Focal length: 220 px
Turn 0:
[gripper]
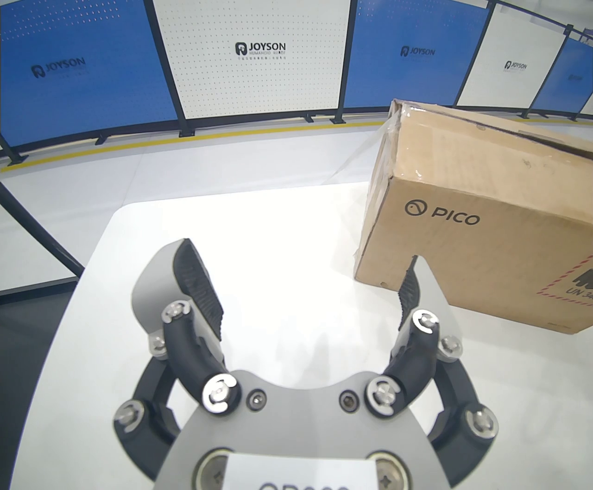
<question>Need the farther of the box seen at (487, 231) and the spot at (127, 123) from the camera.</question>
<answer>the spot at (127, 123)</answer>
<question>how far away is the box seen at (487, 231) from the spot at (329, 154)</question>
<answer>1777 millimetres</answer>
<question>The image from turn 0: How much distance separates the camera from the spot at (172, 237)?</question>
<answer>348 millimetres</answer>
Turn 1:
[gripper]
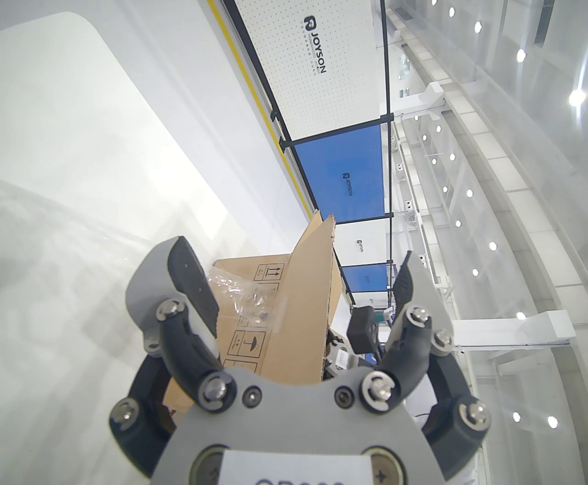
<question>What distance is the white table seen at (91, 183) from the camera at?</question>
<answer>241 millimetres</answer>
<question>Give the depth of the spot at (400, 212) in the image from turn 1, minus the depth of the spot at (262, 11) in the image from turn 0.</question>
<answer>6722 millimetres</answer>
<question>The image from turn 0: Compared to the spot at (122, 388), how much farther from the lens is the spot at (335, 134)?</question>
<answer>1842 millimetres</answer>
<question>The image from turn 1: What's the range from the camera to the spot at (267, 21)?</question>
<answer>1566 millimetres</answer>
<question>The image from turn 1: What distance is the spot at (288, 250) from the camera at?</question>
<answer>2369 millimetres</answer>
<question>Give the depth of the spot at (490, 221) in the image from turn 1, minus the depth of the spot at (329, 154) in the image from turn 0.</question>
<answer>5344 millimetres</answer>
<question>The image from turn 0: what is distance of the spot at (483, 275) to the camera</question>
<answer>225 millimetres</answer>
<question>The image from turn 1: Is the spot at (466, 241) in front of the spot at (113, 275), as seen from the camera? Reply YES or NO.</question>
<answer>NO</answer>
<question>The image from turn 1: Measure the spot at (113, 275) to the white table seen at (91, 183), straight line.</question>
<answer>111 millimetres</answer>
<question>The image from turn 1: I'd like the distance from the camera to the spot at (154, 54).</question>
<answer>976 millimetres</answer>
